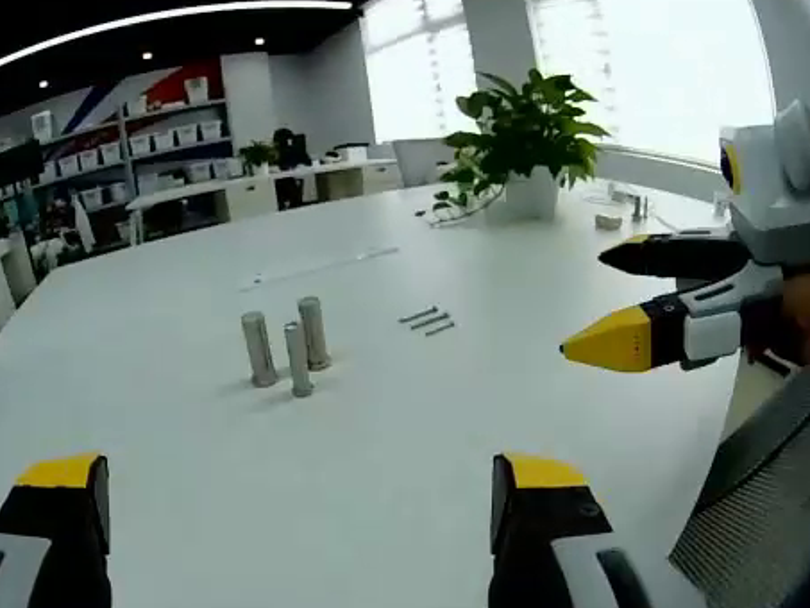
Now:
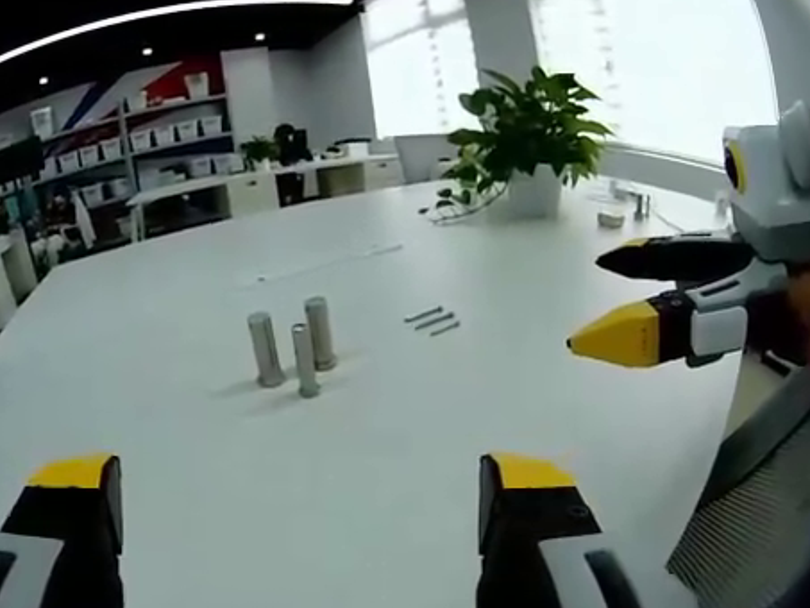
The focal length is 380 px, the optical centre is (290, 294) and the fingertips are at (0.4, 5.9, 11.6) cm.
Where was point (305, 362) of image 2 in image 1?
[298, 361]
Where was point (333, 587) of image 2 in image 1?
[323, 586]
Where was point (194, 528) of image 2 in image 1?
[183, 526]
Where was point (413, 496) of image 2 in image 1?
[407, 497]
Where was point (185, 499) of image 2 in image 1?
[175, 497]
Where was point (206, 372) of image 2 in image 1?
[201, 373]
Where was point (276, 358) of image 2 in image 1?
[269, 358]
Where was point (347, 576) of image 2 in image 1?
[338, 576]
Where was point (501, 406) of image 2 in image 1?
[495, 411]
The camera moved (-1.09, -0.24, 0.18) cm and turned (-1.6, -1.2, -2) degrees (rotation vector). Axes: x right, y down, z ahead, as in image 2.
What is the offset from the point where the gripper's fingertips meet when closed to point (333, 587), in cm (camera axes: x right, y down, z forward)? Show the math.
Same point in image 1: (323, 586)
Lens distortion: too large to triangulate
Depth by eye ~ 15.2 cm
Right of the camera ~ 2.2 cm
Down from the camera ~ 15.1 cm
Offset = (right, down, depth) - fingertips = (2.2, 15.1, 15.2) - (0.4, 5.9, 11.6) = (1.8, 9.2, 3.6) cm
Between the fingers? no
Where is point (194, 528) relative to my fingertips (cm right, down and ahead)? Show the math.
Same point in image 1: (183, 526)
Lens distortion: too large to triangulate
Depth by eye ~ 19.7 cm
Right of the camera ~ -6.0 cm
Down from the camera ~ 14.4 cm
Offset = (right, down, depth) - fingertips = (-6.0, 14.4, 19.7) - (0.4, 5.9, 11.6) = (-6.4, 8.5, 8.1) cm
Between the fingers? no
